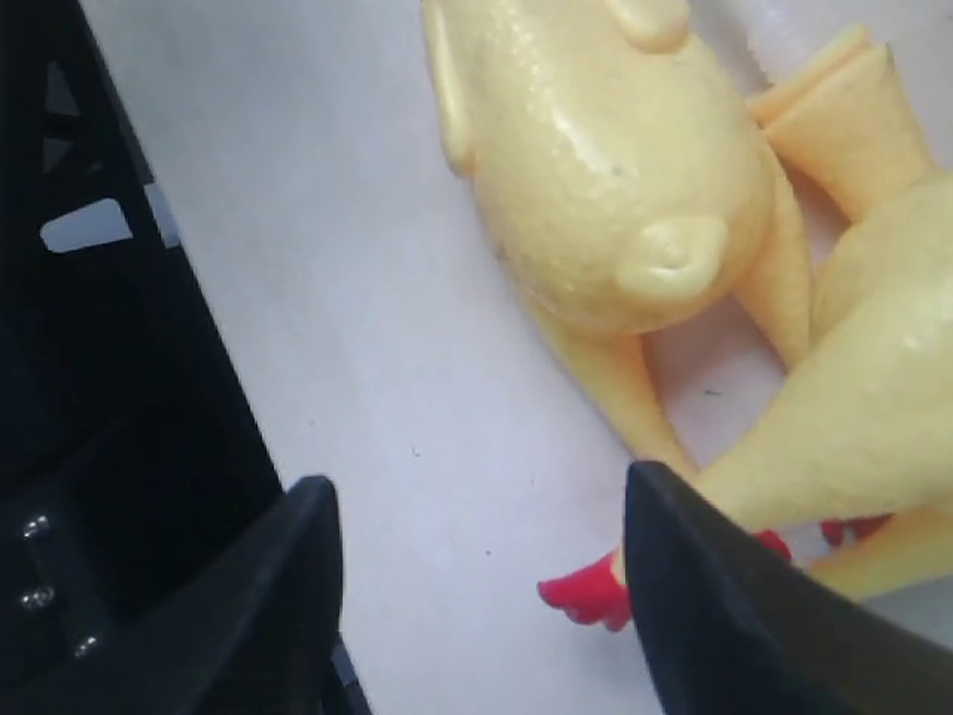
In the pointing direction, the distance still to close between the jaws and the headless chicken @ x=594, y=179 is 77mm.
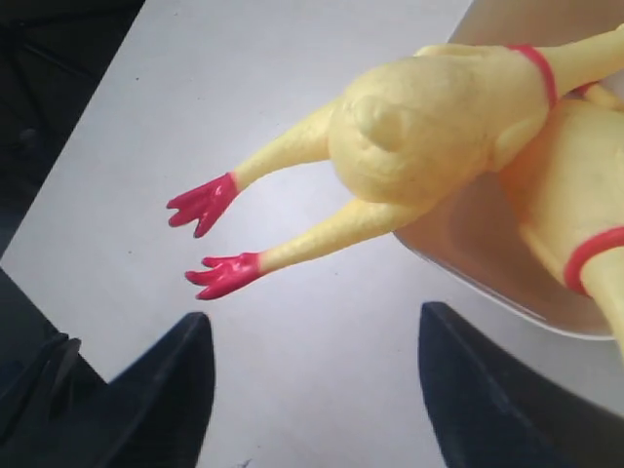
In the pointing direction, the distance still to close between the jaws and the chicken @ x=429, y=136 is 126mm.
